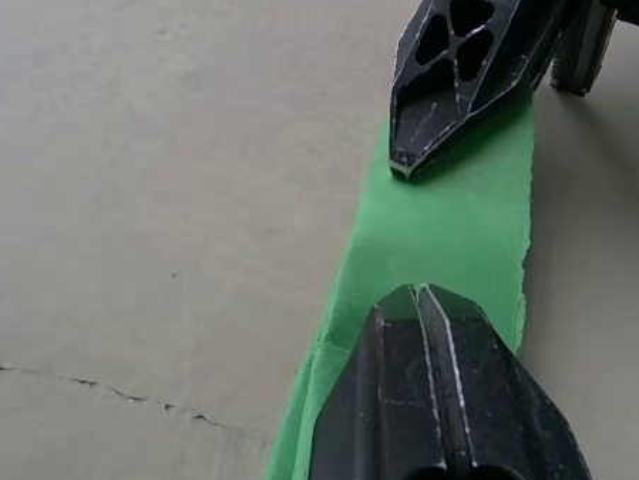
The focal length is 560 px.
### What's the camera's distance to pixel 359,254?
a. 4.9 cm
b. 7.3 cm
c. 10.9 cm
c.

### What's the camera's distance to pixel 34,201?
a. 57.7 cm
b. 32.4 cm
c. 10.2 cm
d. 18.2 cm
c.

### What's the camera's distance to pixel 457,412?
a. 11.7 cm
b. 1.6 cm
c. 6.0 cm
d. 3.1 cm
c.

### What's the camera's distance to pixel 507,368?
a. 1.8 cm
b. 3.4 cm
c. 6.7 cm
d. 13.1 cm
c.

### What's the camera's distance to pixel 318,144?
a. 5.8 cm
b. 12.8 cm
b.

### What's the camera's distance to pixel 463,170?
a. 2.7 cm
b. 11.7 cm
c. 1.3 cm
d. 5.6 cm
b.

